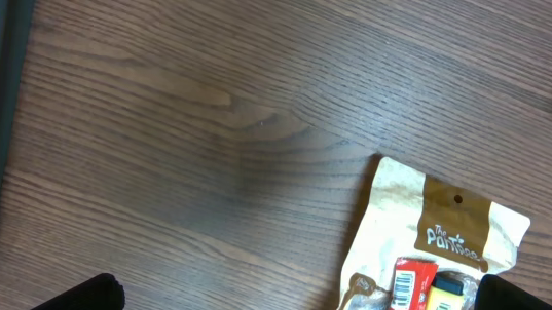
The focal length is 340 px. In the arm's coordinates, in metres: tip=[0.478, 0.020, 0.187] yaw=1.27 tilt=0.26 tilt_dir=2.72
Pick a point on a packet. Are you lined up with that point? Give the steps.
Packet: at (431, 222)
Going straight down, the gripper lands at: (284, 170)
Gap right in the image ≈ 0.115 m
Gap up in the image ≈ -0.034 m
Image right, in the arm's axes = (cos(yaw), sin(yaw)) = (cos(1.27), sin(1.27)) = (0.296, 0.955)
Image up, in the arm's axes = (-sin(yaw), cos(yaw)) = (-0.955, 0.296)
Move = gap right · image right + gap up · image up = 0.115 · (0.296, 0.955) + (-0.034) · (-0.955, 0.296) = (0.067, 0.100) m
Goal = tip + move = (0.478, 0.020) + (0.067, 0.100) = (0.545, 0.120) m
Distance to move = √(0.067² + 0.100²) = 0.120 m
Lined up (within 0.02 m)? 0.120 ≥ 0.02, so no
